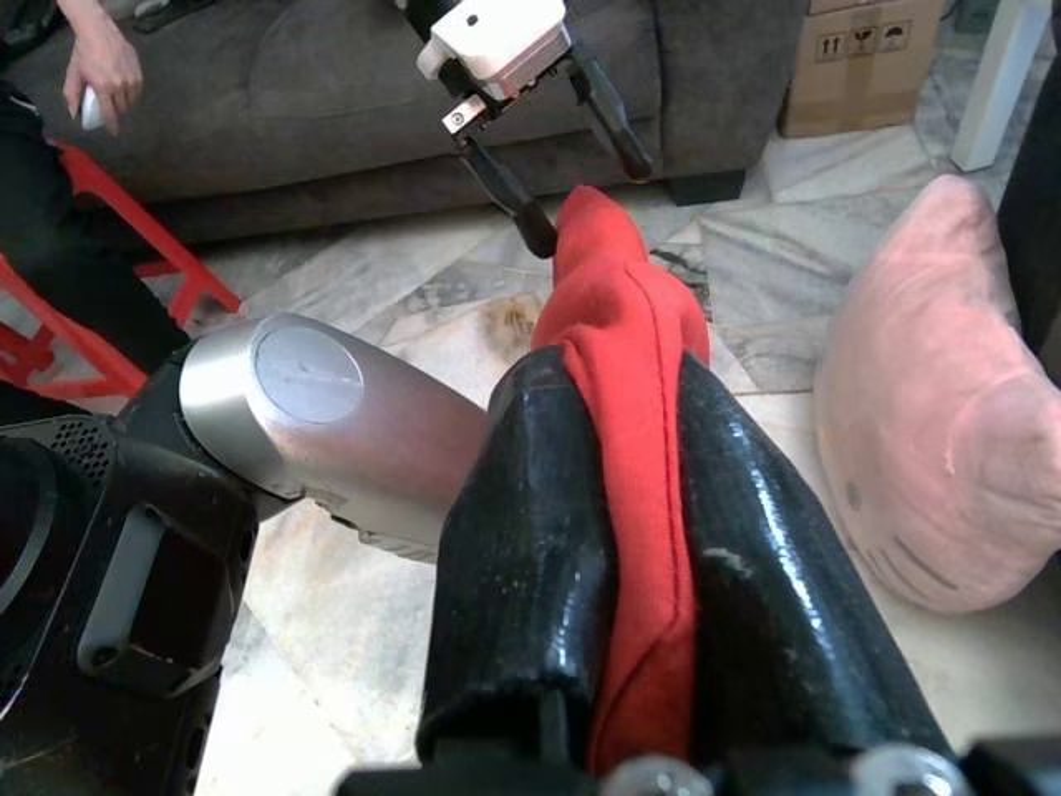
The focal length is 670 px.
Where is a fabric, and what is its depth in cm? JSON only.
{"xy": [934, 398], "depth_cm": 60.9}
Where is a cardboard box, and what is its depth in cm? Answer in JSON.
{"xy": [864, 62], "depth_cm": 116.0}
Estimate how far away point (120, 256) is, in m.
0.959
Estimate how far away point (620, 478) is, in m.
0.062
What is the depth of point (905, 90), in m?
1.192
